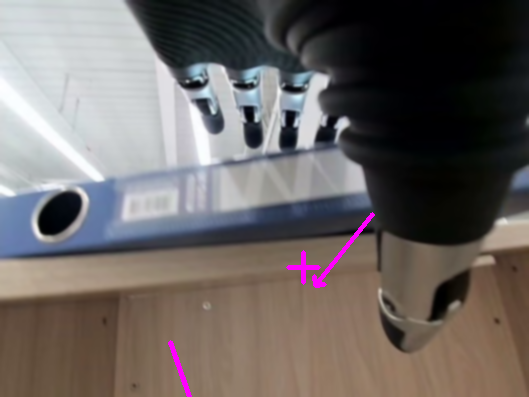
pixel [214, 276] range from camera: 12cm
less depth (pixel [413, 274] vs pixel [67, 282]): pixel [413, 274]
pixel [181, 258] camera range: 12cm
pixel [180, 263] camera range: 12cm
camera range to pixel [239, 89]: 14cm
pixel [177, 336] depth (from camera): 37cm
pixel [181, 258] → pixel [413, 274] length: 10cm
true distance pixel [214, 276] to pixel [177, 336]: 31cm
